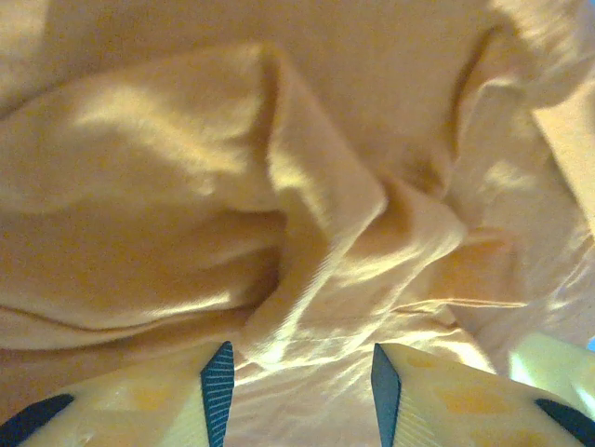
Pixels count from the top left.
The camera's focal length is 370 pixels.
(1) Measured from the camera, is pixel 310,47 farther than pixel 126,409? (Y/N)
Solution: Y
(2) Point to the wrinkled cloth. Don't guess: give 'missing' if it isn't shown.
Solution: 306,234
